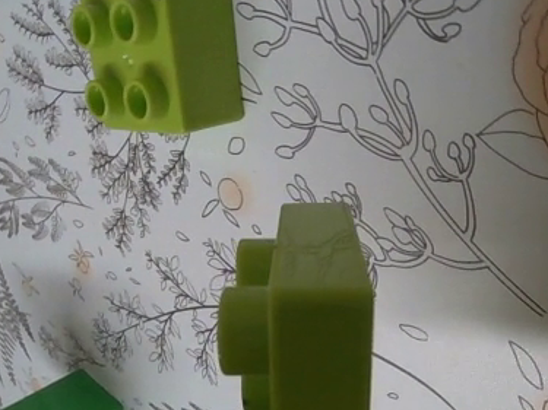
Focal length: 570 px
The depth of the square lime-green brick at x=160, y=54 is 5 inches.
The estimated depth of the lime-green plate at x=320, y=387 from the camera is 2 inches.
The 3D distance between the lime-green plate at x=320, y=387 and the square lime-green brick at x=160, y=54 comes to 4 inches.
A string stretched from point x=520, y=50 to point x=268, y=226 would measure 3 inches.
